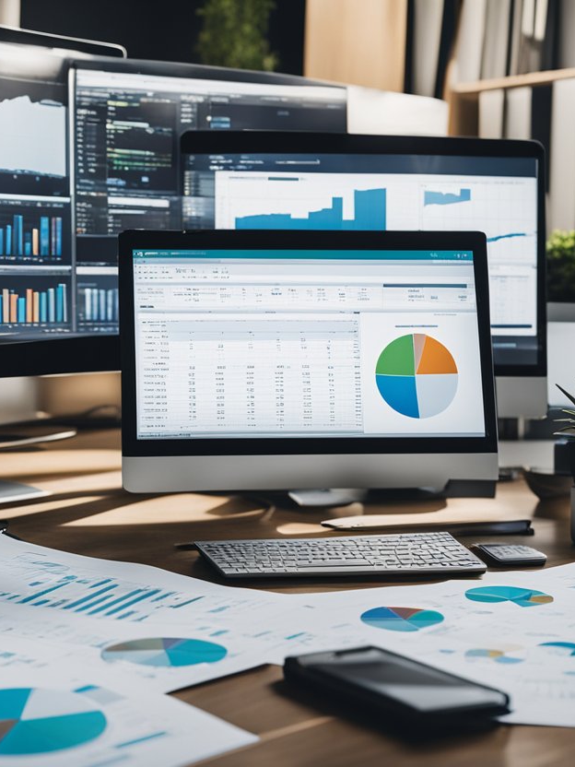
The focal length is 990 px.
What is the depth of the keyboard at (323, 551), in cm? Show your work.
Opposite edges: (205, 559), (474, 553)
True span ≈ 25.5 cm
Apparent span = √((474 − 205)² + (559 − 553)²) = 269 px
Depth = focal length × true span / apparent span = 990 × 25.5 / 269 = 93.8 cm
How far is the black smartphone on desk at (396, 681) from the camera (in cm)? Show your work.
Opposite edges: (298, 654), (496, 720)
True span ≈ 12.9 cm
Apparent span = √((496 − 298)² + (720 − 654)²) = 209 px
Depth = focal length × true span / apparent span = 990 × 12.9 / 209 = 61.1 cm
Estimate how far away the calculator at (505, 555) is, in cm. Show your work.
Opposite edges: (477, 555), (546, 555)
True span ≈ 6.9 cm
Apparent span = 546 − 477 = 69 px
Depth = focal length × true span / apparent span = 990 × 6.9 / 69 = 99.0 cm
